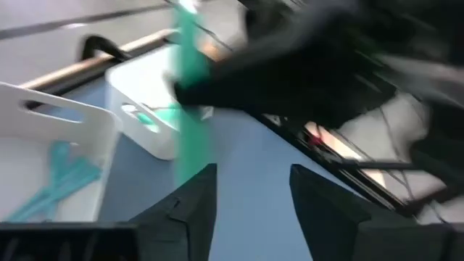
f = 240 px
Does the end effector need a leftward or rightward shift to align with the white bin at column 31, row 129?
Left.

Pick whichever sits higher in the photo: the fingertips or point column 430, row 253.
The fingertips.

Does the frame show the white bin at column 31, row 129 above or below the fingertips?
Above.

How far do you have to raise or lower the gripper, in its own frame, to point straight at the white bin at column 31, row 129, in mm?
Down: 31 millimetres.

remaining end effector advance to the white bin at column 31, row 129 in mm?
152 millimetres.

